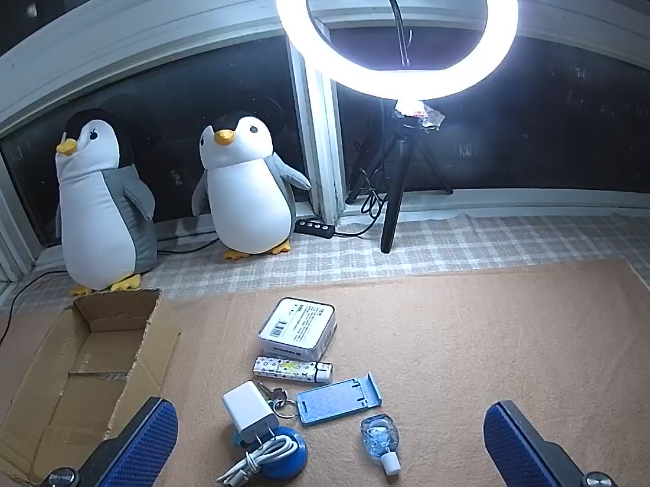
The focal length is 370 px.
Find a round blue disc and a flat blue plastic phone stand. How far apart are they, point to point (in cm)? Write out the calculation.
Round blue disc: at (288, 456), depth: about 28.5 cm
Flat blue plastic phone stand: at (339, 398), depth: about 34.0 cm
Offset across the image: about 5.7 cm
Depth offset = 34.0 - 28.5 = 5.5 cm
Total distance = sqrt(offset across the image^2 + depth offset^2) = sqrt(5.7^2 + 5.5^2) = 7.9 cm
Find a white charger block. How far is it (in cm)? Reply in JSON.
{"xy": [248, 408], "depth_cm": 30.5}
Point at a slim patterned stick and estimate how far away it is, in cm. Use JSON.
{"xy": [291, 368], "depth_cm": 36.6}
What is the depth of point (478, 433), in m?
0.295
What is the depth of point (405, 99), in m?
0.405
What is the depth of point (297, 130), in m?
0.537
